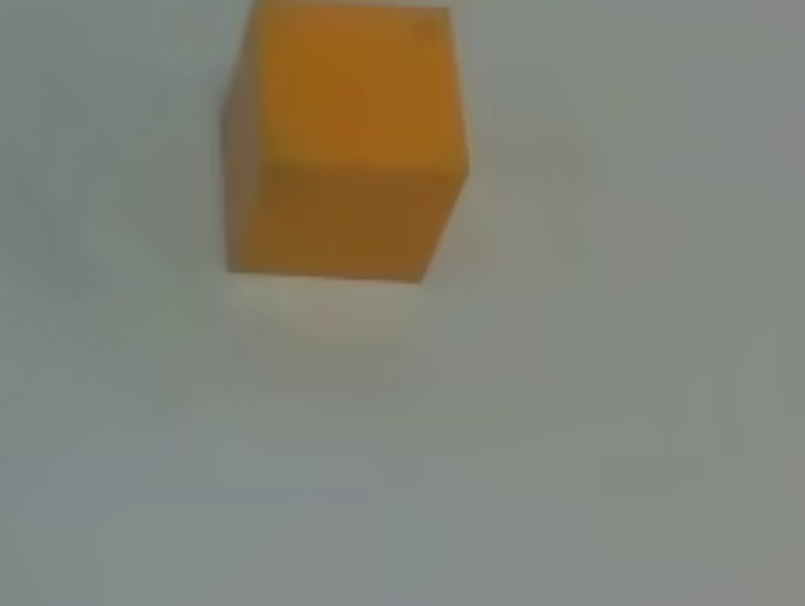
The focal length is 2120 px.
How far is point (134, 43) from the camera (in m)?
0.449
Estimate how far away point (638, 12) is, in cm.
47.4
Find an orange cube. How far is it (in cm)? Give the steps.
Location: (344, 106)
Edge pixels: (338, 274), (354, 4)
Size in pixels = sqrt((354 - 338)^2 + (274 - 4)^2) = 270 px
Actual size: about 5.2 cm
Distance = focal length * actual size / size in pixels = 2120 * 5.2 / 270 = 40.8 cm
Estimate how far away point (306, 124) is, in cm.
39.1
